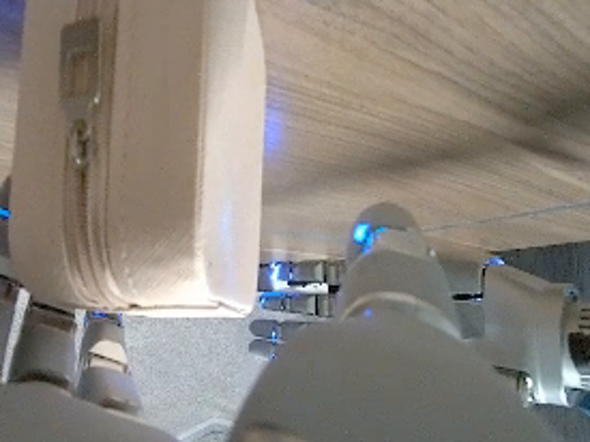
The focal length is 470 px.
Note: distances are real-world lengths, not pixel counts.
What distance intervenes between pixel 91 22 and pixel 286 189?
11.88 inches

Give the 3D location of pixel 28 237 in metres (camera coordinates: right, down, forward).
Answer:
(-0.058, 0.003, 0.094)

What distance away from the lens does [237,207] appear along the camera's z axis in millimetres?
132

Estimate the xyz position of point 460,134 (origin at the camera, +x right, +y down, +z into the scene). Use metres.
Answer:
(0.085, -0.044, 0.322)

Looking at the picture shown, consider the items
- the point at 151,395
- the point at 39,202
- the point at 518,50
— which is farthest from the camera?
the point at 151,395

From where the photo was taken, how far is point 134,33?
102 mm

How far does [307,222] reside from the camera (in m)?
0.528

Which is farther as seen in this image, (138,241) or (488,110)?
(488,110)

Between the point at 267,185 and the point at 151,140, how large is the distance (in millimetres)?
287

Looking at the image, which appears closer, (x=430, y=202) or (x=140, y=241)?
(x=140, y=241)

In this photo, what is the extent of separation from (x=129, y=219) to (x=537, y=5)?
16.9 centimetres

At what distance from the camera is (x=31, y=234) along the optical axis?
0.094 metres

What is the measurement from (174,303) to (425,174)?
308mm

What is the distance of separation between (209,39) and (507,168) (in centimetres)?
32.7

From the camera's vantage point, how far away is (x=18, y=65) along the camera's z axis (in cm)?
18.3

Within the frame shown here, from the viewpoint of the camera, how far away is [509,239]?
696 millimetres

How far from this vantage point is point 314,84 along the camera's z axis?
238 mm

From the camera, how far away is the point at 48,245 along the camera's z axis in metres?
0.095

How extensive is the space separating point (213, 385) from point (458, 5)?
622mm

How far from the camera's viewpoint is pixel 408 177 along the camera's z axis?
0.394 meters

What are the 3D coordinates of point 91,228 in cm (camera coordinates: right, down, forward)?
(-4.4, 0.1, 9.7)

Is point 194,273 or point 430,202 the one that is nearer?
point 194,273

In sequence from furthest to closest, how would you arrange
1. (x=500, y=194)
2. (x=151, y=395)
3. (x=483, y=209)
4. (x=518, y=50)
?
1. (x=151, y=395)
2. (x=483, y=209)
3. (x=500, y=194)
4. (x=518, y=50)
